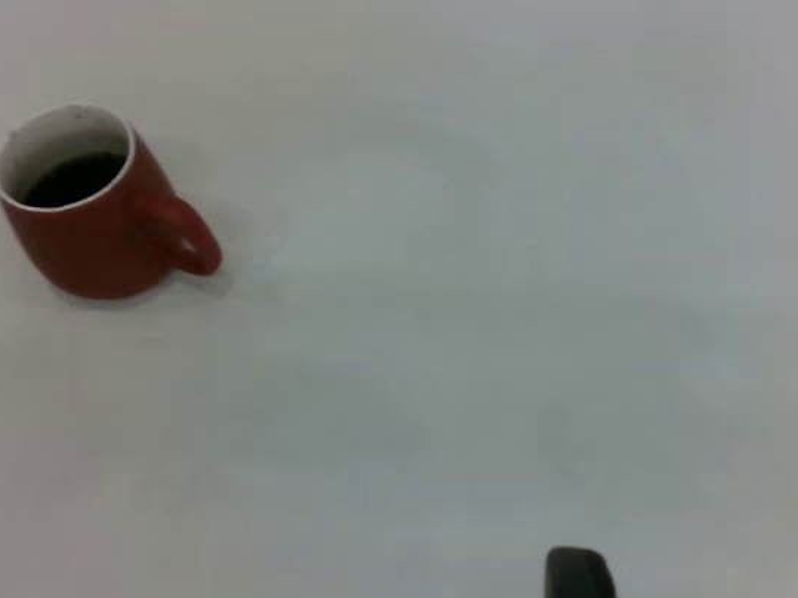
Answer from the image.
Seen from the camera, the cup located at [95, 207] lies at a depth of 50.3 cm.
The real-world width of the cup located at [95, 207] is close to 9.6 cm.
